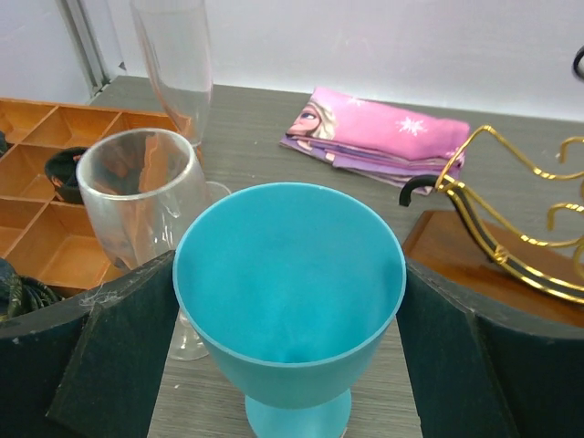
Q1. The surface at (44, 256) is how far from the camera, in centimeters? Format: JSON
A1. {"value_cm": 33.6}

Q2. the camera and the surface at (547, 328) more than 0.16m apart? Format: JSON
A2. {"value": false}

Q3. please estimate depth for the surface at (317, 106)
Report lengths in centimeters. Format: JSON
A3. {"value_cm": 52.2}

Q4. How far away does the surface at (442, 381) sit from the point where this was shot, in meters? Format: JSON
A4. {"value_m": 0.101}

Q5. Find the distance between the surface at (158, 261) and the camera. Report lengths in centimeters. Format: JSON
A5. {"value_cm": 12.9}

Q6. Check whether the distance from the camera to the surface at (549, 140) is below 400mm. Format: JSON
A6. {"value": false}

